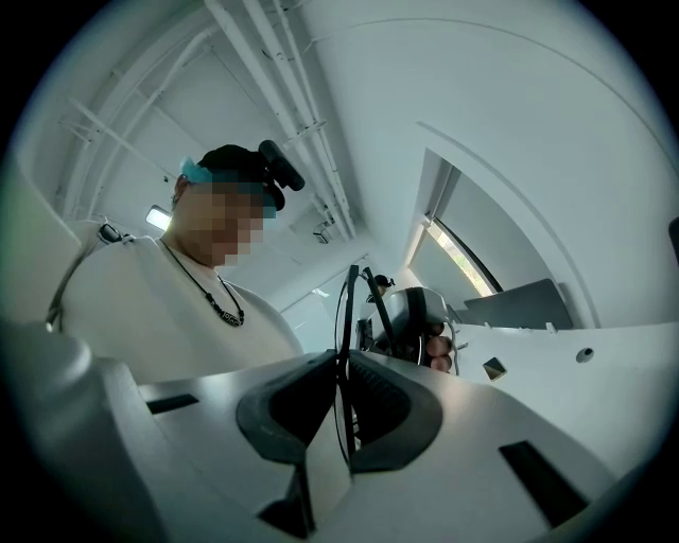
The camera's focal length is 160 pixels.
> Which one is less deep in the scene, the surface at (355, 196) or the surface at (368, 192)?
The closer one is the surface at (368, 192).
> Estimate the distance from the camera to the surface at (299, 250). (in metres)
Maybe 2.92 m.
> Tell me the distance from the viewpoint to the surface at (427, 227). (in metres)
The depth is 1.39 m.
> What's the as-the-crow-flies distance from the surface at (308, 196) to the surface at (229, 275) (metres)?
2.28 m or so.
> Which has the larger distance to the camera, the surface at (308, 196) or the surface at (291, 312)?
I'd go with the surface at (291, 312).
> I'd like the distance from the camera to the surface at (229, 275). (in metres)
Roughly 2.93 m from the viewpoint.
